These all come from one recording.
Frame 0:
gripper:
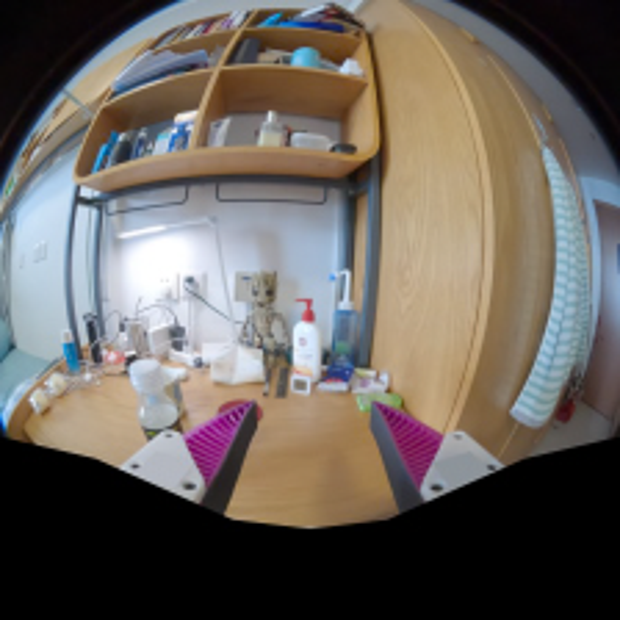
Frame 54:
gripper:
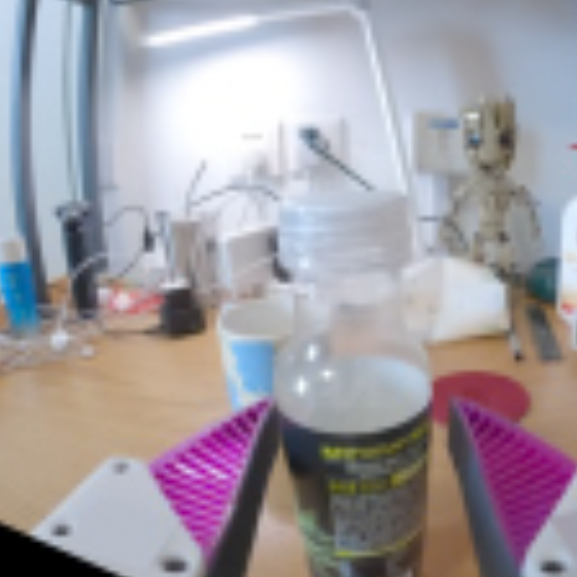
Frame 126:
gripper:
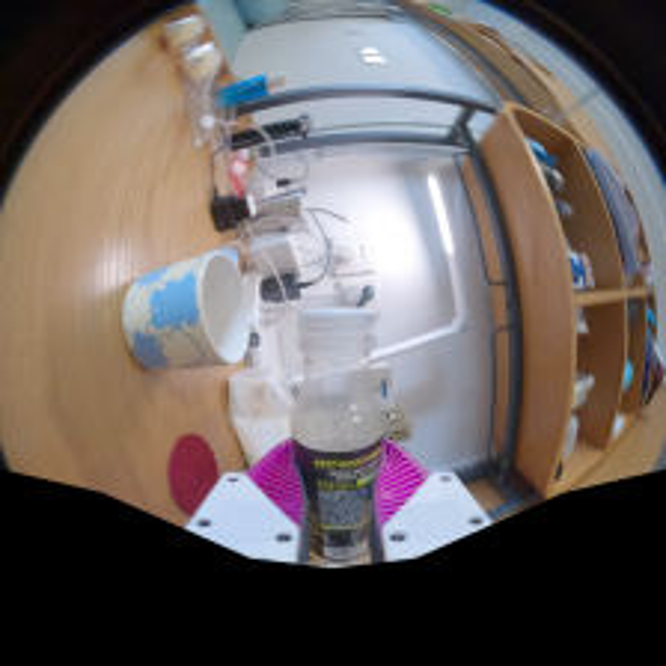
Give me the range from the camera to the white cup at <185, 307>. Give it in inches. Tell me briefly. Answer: About 5.4 inches.
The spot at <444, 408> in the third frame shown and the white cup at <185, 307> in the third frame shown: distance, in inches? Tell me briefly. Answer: Close to 22.9 inches.
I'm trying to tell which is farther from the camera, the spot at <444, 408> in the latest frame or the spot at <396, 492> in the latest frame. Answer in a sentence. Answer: The more distant is the spot at <444, 408> in the latest frame.
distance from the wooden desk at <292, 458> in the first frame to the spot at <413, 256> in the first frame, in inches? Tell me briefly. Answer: About 16.7 inches apart.
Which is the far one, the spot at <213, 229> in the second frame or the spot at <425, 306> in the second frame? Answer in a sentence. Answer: The spot at <213, 229> in the second frame sits farther back.
